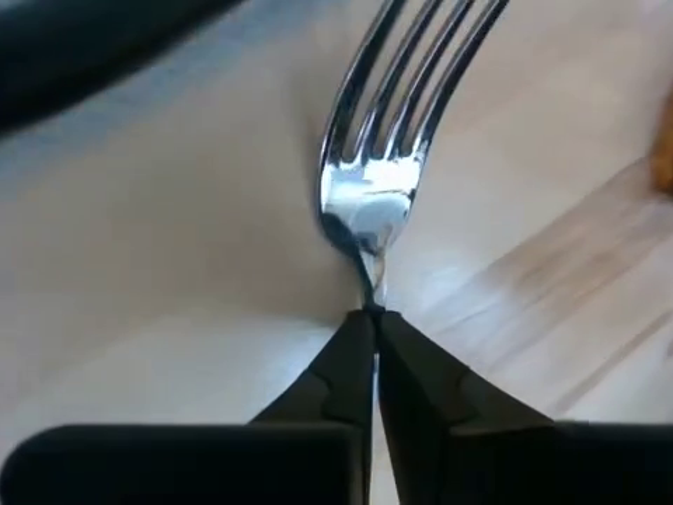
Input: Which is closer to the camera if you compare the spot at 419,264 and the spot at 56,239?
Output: The spot at 56,239
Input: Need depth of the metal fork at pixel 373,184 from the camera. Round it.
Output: 10 centimeters
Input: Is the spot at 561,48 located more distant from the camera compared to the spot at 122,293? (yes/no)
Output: Yes
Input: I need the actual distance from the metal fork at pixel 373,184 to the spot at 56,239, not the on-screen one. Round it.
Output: 6 centimeters
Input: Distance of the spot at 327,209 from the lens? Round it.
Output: 10 centimeters
